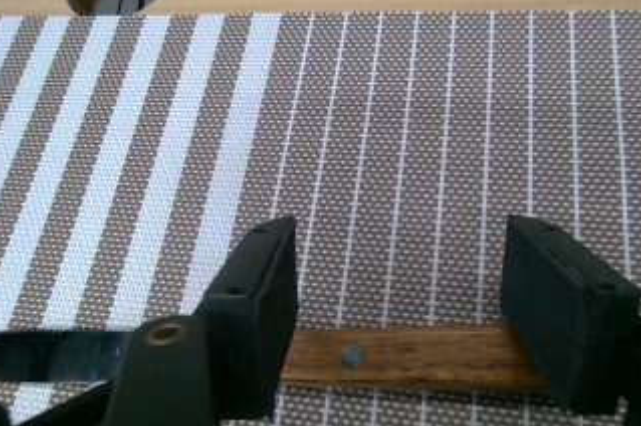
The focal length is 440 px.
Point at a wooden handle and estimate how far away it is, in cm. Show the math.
Location: (412, 356)
Endpoints: (413, 326), (413, 388)
Span in the image = 388 - 326 = 62 px
Actual span ≈ 1.5 cm
Distance from the camera = focal length * actual span / span in the image = 440 * 1.5 / 62 = 10.6 cm
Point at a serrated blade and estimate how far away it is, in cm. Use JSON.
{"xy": [31, 350], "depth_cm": 13.0}
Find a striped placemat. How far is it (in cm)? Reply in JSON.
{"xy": [392, 129], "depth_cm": 14.1}
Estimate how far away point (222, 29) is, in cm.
16.4
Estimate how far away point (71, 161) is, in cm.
15.4
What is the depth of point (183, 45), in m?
0.164
